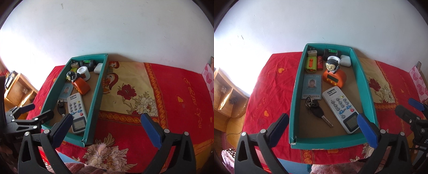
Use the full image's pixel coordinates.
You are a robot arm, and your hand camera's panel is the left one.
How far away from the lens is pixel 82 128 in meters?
0.207

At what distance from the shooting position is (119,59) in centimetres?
35.8

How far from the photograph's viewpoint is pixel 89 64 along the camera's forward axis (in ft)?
1.061

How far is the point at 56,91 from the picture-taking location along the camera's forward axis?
0.283 meters

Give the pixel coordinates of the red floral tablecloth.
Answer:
[180,107]

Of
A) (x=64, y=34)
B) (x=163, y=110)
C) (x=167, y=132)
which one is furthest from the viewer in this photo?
(x=64, y=34)

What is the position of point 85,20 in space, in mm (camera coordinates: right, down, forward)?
(-82, -262, 223)

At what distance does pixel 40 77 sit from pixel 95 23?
69.4cm

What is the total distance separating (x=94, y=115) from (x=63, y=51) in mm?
363

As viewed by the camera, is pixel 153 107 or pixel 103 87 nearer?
pixel 153 107

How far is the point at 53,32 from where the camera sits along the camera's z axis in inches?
10.14

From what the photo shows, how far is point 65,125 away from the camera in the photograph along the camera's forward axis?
0.085 m

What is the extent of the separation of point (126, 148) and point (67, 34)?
1.544 feet

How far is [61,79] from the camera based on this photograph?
1.014 ft

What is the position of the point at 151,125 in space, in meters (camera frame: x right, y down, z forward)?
(0.050, 0.040, 0.078)

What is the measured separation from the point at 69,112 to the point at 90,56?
0.788 feet

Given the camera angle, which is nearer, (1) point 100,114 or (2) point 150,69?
(1) point 100,114

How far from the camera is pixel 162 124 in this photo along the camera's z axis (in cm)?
18.6
